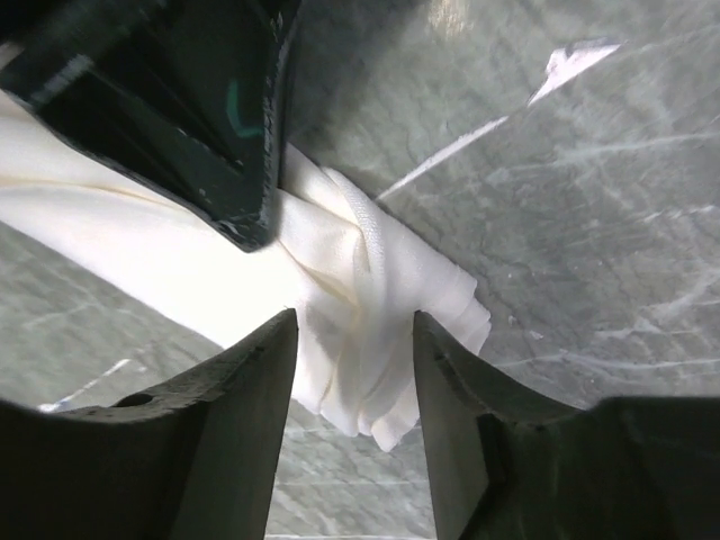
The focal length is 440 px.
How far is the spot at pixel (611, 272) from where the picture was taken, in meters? 0.159 meters
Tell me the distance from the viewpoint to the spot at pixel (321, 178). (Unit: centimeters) 16.0 centimeters
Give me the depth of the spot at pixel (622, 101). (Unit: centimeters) 13.7 centimeters
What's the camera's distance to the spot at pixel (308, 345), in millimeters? 177 millimeters
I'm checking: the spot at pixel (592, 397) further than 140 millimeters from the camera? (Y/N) Y
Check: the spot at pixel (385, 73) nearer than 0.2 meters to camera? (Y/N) Y
